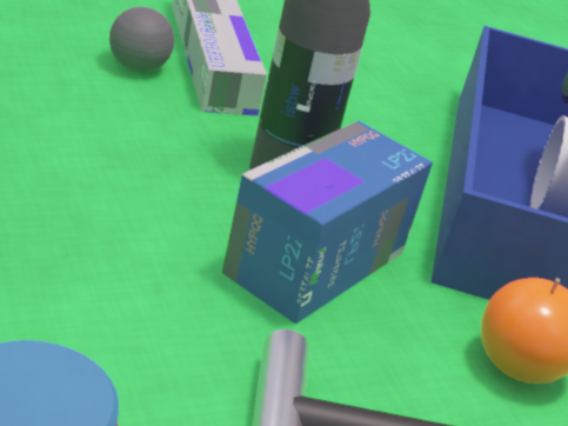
Q: Let me know the depth of the box at <323, 218>.
Options: 11.5 inches | 22.4 inches
A: 22.4 inches
Q: Let me know the depth of the ball at <141, 39>.
Options: 31.6 inches | 18.1 inches
A: 31.6 inches
Q: Let me know the depth of the spot at pixel <532, 106>.
Options: 16.3 inches | 35.6 inches
A: 35.6 inches
Q: Let me know the depth of the spot at pixel <299, 243>.
Options: 22.9 inches | 39.0 inches | 113.3 inches | 66.5 inches
A: 22.9 inches
Q: Let me know the depth of the spot at pixel <462, 53>.
Options: 81.4 inches | 39.9 inches | 19.5 inches
A: 39.9 inches
Q: Let me know the depth of the spot at pixel <332, 245>.
Options: 40.2 inches | 23.2 inches | 13.4 inches
A: 23.2 inches
Q: Quick one: depth of the spot at pixel <372, 185>?
Options: 24.0 inches | 11.0 inches
A: 24.0 inches
